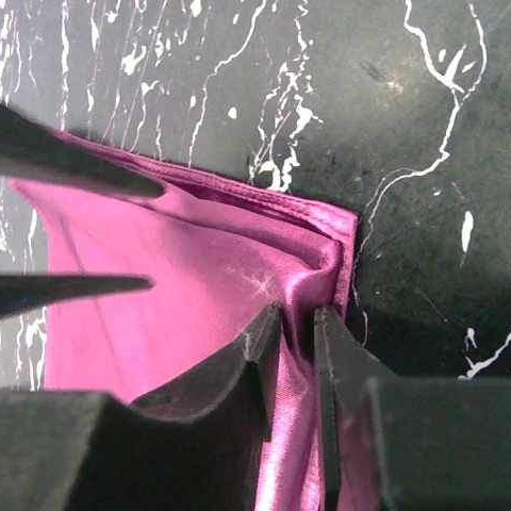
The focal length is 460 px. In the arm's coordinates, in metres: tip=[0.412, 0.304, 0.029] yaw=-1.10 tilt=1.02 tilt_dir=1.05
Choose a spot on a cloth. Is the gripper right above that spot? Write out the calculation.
Cloth: at (241, 247)
Where the gripper would land: (294, 314)
Offset right in the picture ≈ -0.035 m
Offset up in the picture ≈ 0.020 m
Picture right, in the arm's axes = (cos(yaw), sin(yaw)) = (cos(-1.10), sin(-1.10)) = (0.454, -0.891)
Picture up, in the arm's axes = (-sin(yaw), cos(yaw)) = (0.891, 0.454)
Move = offset right · picture right + offset up · picture up = -0.035 · (0.454, -0.891) + 0.020 · (0.891, 0.454) = (0.002, 0.040) m
New position = tip + move = (0.412, 0.304) + (0.002, 0.040) = (0.414, 0.344) m
Distance to move = √(0.002² + 0.040²) = 0.040 m
Lined up (within 0.02 m)? 0.040 ≥ 0.02, so no
